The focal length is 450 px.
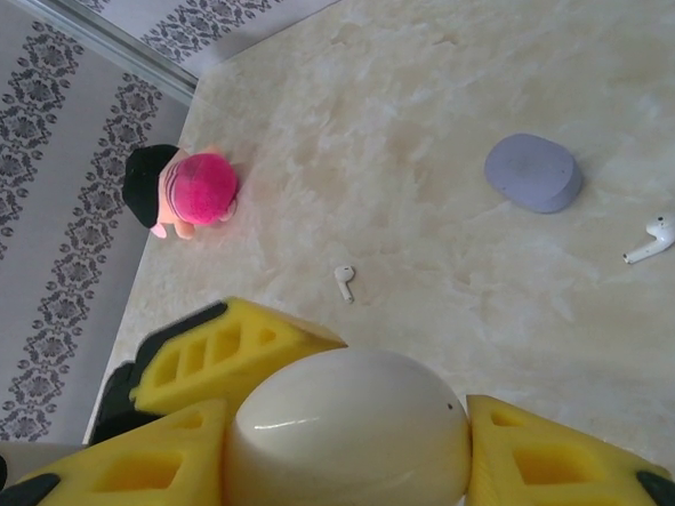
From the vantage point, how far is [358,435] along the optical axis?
7.1 cm

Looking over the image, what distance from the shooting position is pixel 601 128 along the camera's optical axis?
11.00 inches

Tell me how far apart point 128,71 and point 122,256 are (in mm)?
312

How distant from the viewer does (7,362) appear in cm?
63.4

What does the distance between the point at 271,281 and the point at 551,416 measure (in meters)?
0.29

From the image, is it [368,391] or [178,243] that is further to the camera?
[178,243]

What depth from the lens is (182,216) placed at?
550 millimetres

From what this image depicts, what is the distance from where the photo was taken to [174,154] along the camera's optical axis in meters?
0.59

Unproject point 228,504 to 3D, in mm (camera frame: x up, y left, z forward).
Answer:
(-41, 18, 73)

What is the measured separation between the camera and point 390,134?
0.41 metres

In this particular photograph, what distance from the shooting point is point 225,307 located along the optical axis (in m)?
0.12

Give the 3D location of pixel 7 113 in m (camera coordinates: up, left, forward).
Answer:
(0.200, 0.474, 0.628)

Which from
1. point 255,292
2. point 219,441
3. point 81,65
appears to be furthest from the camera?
point 81,65

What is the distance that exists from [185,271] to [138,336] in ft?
0.43

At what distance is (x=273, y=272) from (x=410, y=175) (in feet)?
0.58

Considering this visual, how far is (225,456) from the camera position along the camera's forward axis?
75mm

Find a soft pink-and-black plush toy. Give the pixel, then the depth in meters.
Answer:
(189, 190), 0.524 meters

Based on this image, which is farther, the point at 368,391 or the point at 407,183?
the point at 407,183

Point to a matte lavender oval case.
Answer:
[533,171]
